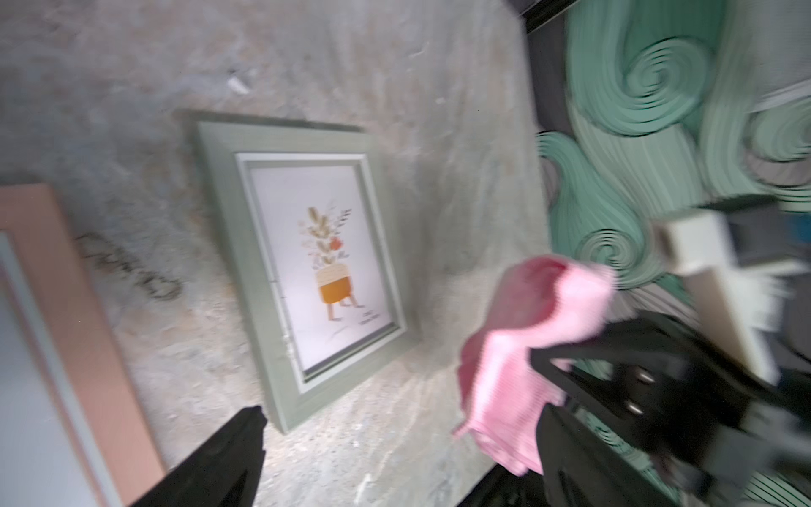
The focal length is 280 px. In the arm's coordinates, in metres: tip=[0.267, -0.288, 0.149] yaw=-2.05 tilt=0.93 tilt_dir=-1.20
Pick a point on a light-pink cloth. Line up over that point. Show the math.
Light-pink cloth: pixel (526, 342)
Where the gripper would land: (269, 361)
Gap right in the image ≈ 0.123 m
Gap up in the image ≈ 0.012 m
Image right, in the arm's axes = (cos(yaw), sin(yaw)) = (cos(-2.05), sin(-2.05)) = (-0.461, -0.887)
Image up, in the arm's axes = (-sin(yaw), cos(yaw)) = (0.887, -0.461)
Move = gap right × image right + gap up × image up = 0.123 × (-0.461, -0.887) + 0.012 × (0.887, -0.461) = (-0.046, -0.115) m
Target = tip + move = (0.267, -0.288) + (-0.046, -0.115) = (0.221, -0.403) m
Distance to move = √((-0.046)² + (-0.115)²) = 0.124 m
Lined up to begin with (within 0.02 m)? 0.124 ≥ 0.02, so no
